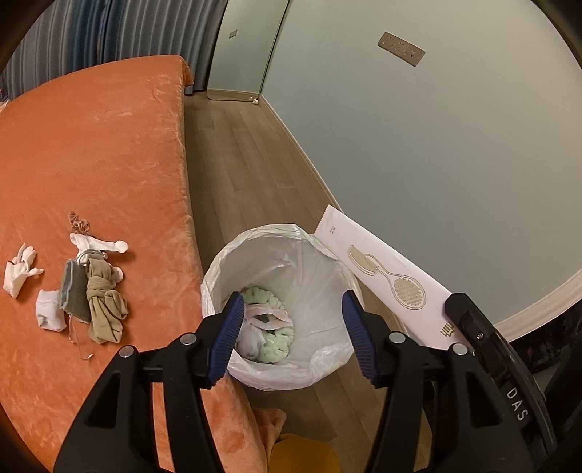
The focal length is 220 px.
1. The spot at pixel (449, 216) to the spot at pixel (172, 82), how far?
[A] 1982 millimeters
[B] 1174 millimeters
B
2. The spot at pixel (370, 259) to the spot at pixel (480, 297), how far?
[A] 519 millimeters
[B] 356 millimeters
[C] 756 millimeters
C
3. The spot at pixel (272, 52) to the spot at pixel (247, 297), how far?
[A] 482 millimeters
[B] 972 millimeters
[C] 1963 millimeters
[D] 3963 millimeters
C
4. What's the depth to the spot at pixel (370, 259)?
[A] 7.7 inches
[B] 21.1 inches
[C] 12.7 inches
A
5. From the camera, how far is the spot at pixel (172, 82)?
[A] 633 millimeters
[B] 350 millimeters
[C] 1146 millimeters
A
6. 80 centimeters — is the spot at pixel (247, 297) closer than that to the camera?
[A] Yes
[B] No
A
